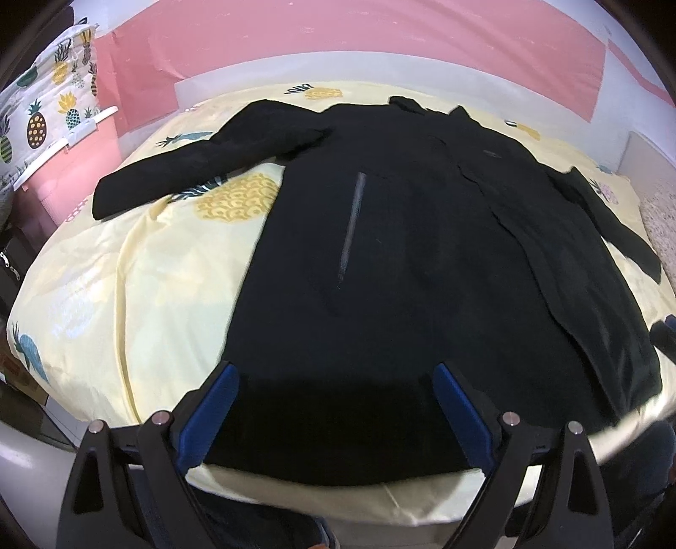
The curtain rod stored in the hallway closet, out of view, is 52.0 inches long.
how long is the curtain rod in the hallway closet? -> The curtain rod is 52.0 inches long.
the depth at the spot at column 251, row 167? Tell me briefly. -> Somewhere near 31.3 cm.
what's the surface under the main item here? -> Pale yellow fabric with a pineapple print
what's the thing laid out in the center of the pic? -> It's a black long-sleeved coat or jacket.
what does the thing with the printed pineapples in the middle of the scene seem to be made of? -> It looks like soft cloth.
